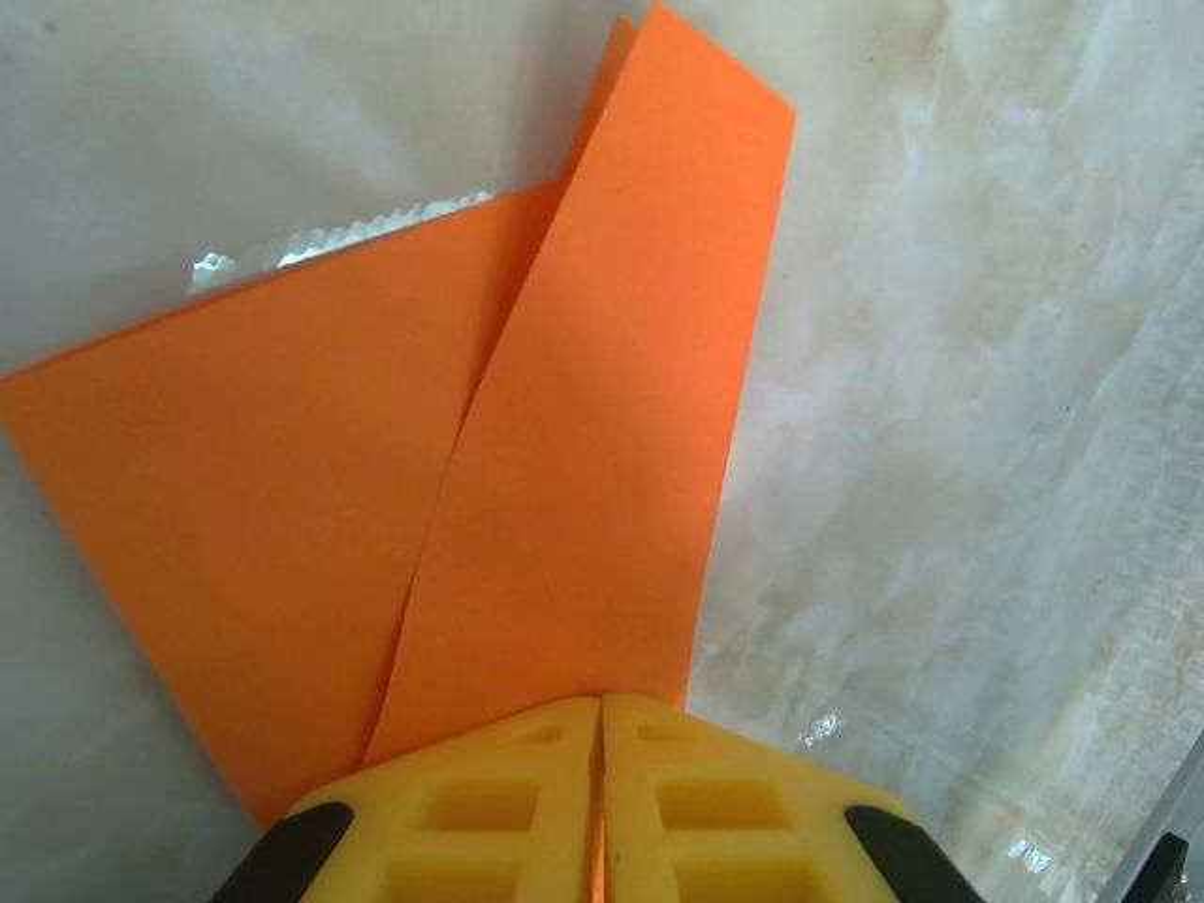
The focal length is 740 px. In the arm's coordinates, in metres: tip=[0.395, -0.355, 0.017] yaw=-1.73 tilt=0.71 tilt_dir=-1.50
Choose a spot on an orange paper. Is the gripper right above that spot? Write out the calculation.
Orange paper: pixel (557, 582)
Spot straight below the gripper: (596, 728)
Offset right in the picture ≈ -0.008 m
Offset up in the picture ≈ 0.023 m
Picture right, in the arm's axes = (cos(yaw), sin(yaw)) = (cos(-1.73), sin(-1.73)) = (-0.159, -0.987)
Picture up, in the arm's axes = (-sin(yaw), cos(yaw)) = (0.987, -0.159)
Move = offset right × picture right + offset up × picture up = -0.008 × (-0.159, -0.987) + 0.023 × (0.987, -0.159) = (0.024, 0.004) m
Goal = tip + move = (0.395, -0.355) + (0.024, 0.004) = (0.419, -0.351) m
Distance to move = √(0.024² + 0.004²) = 0.024 m
Lined up (within 0.02 m)? 0.024 ≥ 0.02, so no
